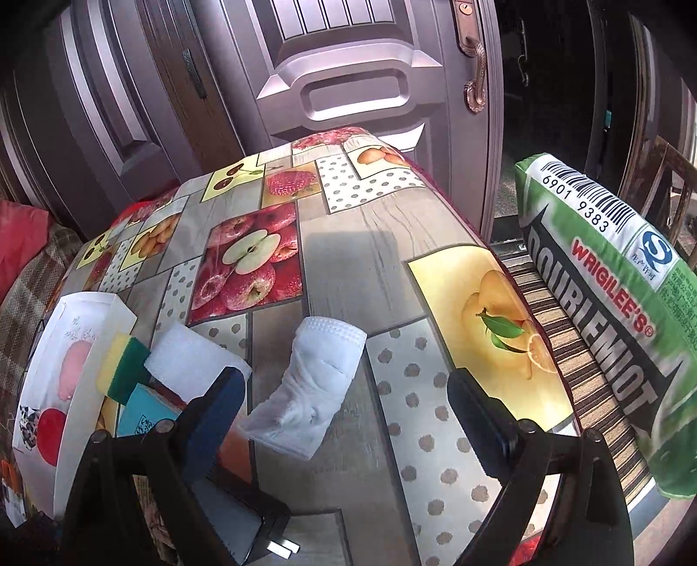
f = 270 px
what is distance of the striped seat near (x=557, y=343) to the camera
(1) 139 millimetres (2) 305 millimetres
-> 2
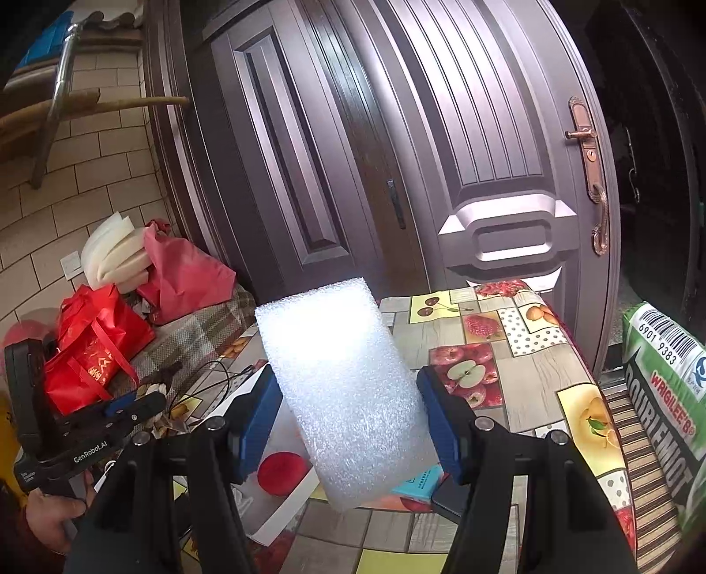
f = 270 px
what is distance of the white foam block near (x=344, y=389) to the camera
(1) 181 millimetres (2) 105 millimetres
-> 2
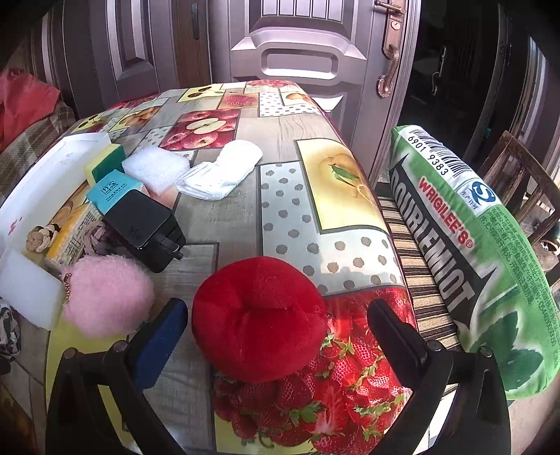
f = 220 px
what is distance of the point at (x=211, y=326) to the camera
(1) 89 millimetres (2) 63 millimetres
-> 1
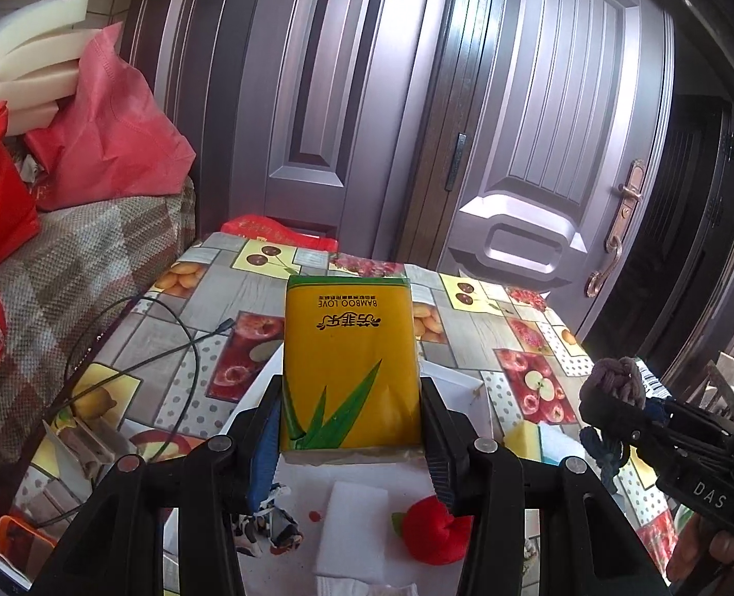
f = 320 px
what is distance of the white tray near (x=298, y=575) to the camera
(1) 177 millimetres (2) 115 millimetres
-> 1
